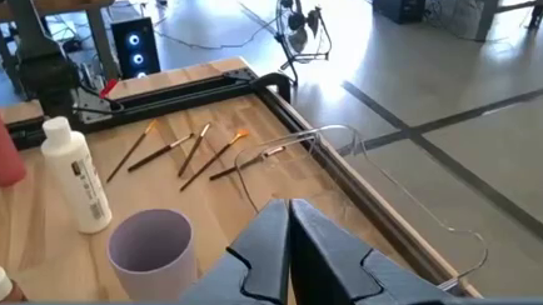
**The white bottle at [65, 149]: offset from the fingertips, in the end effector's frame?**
23 centimetres left; 11 centimetres down; 34 centimetres forward

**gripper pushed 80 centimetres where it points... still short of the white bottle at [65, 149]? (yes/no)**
No

